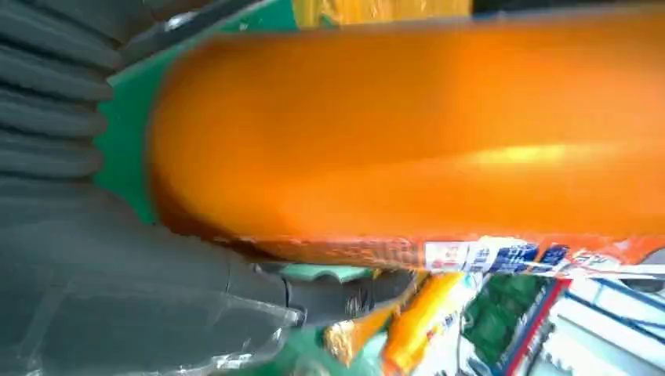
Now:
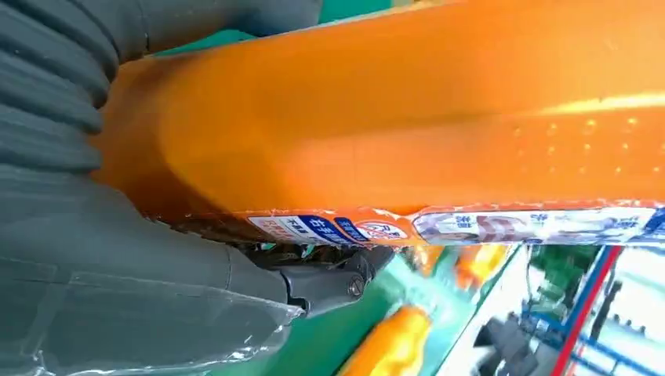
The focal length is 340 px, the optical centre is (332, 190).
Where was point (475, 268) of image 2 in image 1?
[398, 359]
